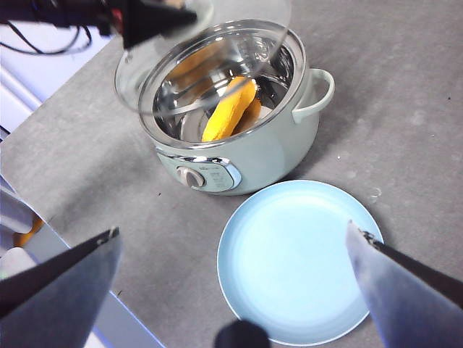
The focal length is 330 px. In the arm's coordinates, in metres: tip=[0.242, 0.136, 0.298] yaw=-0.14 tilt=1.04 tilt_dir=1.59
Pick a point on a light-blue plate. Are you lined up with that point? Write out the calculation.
Light-blue plate: at (286, 278)
Where the gripper would land if it went straight down: below the picture
Error right in the picture ~ -0.009 m
Error up in the picture ~ 0.078 m
Picture right, in the arm's axes = (cos(yaw), sin(yaw)) = (cos(-0.14), sin(-0.14)) = (0.990, -0.140)
Picture up, in the arm's axes = (-sin(yaw), cos(yaw)) = (0.140, 0.990)
Move = error right * picture right + error up * picture up = -0.009 * (0.990, -0.140) + 0.078 * (0.140, 0.990) = (0.002, 0.078) m
Target = tip + move = (0.242, 0.136) + (0.002, 0.078) = (0.244, 0.214) m
Length of the move = sqrt(0.002**2 + 0.078**2) = 0.078 m
Lined up (within 0.02 m)? 0.078 >= 0.02, so no
